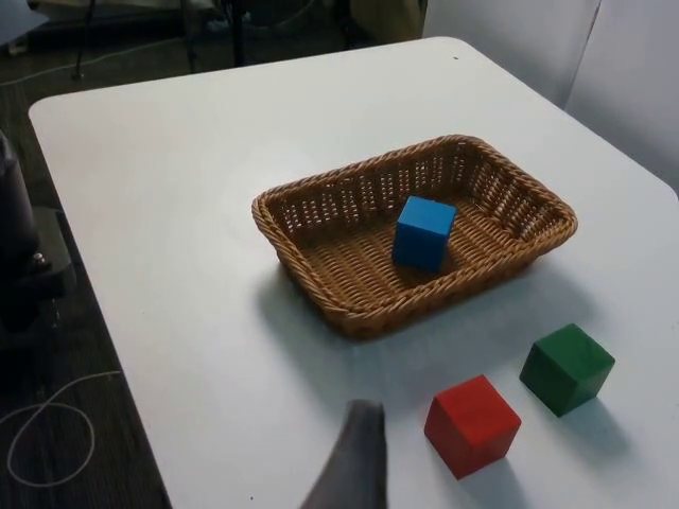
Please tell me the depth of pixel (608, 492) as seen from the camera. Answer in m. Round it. The depth is 0.51m.
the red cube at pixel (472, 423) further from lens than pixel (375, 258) No
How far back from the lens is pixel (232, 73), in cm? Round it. Roughly 95cm from the viewpoint.
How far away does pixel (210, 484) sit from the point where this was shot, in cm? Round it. 48cm or so.
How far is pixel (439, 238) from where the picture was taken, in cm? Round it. 62cm, roughly.
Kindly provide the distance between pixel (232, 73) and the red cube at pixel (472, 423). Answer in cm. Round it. I get 66cm.
